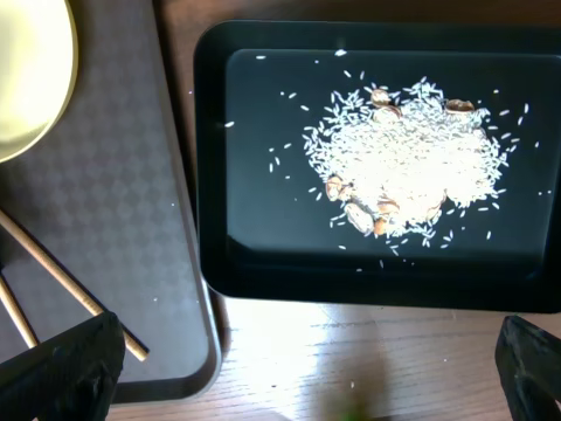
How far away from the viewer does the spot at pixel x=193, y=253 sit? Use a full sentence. From the viewpoint of this photo, the spot at pixel x=193, y=253 is 31.5cm away.
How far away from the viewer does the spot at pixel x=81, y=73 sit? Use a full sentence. From the viewpoint of this photo, the spot at pixel x=81, y=73 is 29.6cm away.
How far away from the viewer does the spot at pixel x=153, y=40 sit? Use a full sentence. From the viewpoint of this photo, the spot at pixel x=153, y=40 is 28.1cm away.
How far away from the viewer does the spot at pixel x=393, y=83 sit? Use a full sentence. From the viewpoint of this photo, the spot at pixel x=393, y=83 is 26.6cm away.
